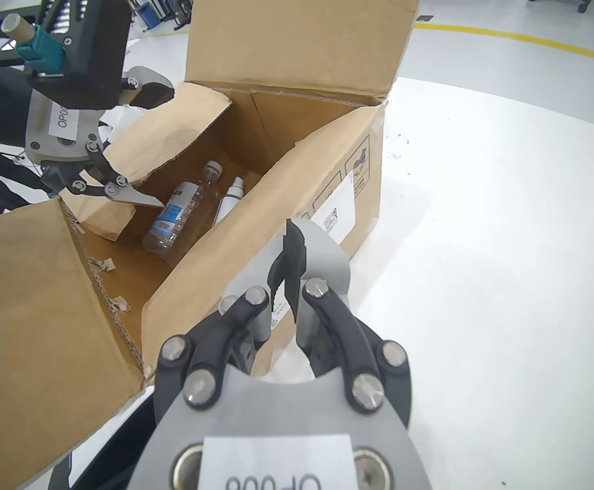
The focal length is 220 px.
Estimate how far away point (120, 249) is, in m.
0.261
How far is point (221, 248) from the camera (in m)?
0.174
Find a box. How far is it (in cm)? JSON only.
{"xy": [283, 91], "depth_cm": 21.6}
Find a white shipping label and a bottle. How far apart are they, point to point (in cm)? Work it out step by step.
White shipping label: pixel (335, 216), depth ≈ 18.4 cm
Bottle: pixel (178, 225), depth ≈ 32.2 cm
Difference across the image ≈ 19.8 cm
Depth difference = 32.2 − 18.4 = 13.8 cm
Distance = √(difference across the image² + depth difference²) = √(19.8² + 13.8²) = 24.1 cm
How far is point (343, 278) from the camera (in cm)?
9.2
